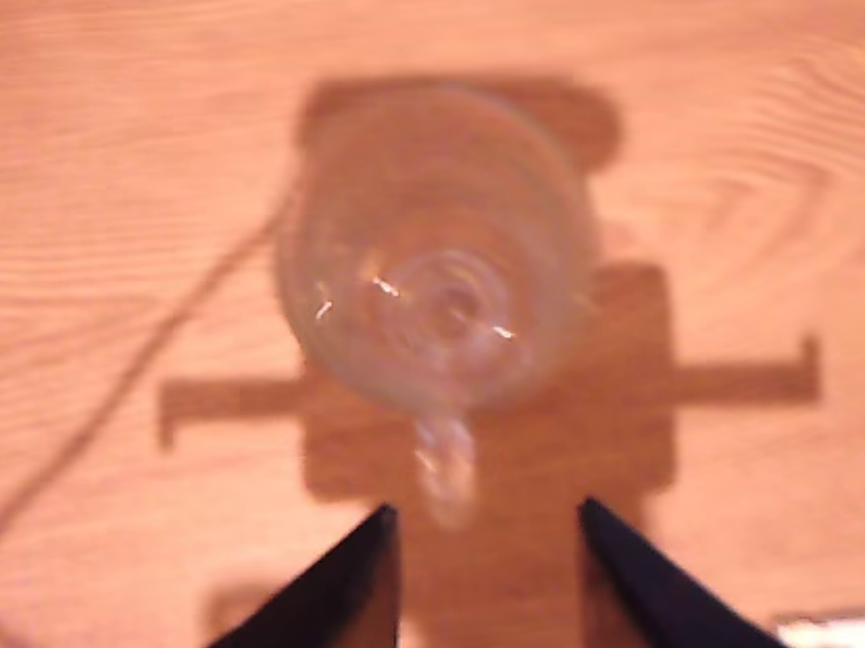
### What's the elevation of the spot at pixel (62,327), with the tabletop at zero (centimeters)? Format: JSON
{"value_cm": 0.0}

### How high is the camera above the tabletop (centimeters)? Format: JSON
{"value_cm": 28.2}

